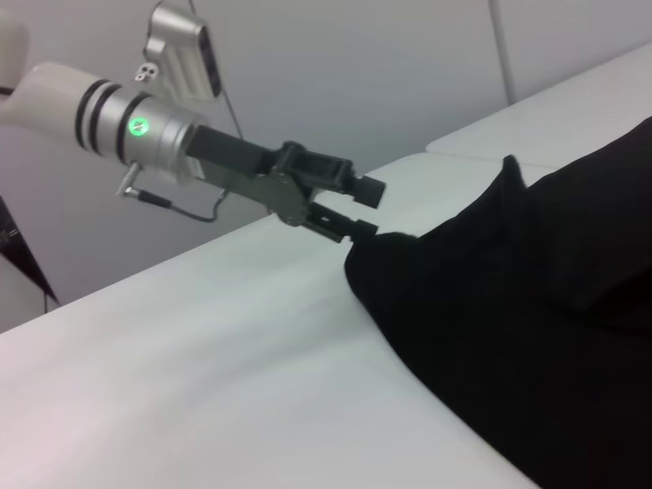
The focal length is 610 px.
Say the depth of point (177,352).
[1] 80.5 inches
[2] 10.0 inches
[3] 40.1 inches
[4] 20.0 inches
4

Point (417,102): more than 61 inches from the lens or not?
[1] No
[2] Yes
1

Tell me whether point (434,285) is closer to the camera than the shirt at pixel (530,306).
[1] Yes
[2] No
2

